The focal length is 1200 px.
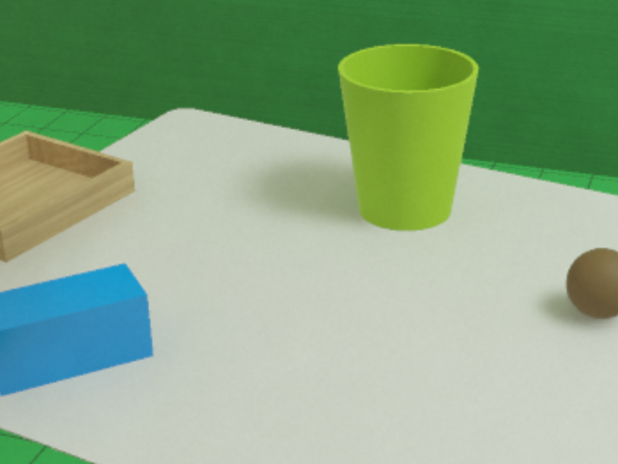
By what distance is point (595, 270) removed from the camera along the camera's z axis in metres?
0.653

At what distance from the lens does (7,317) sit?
61.3 cm

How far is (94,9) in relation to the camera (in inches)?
50.90

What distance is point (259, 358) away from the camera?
2.116 feet

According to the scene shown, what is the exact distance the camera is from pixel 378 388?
0.618 metres

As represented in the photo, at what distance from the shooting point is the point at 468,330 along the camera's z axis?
66.6 centimetres

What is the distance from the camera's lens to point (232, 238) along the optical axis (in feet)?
2.521

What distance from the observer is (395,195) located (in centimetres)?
75.7
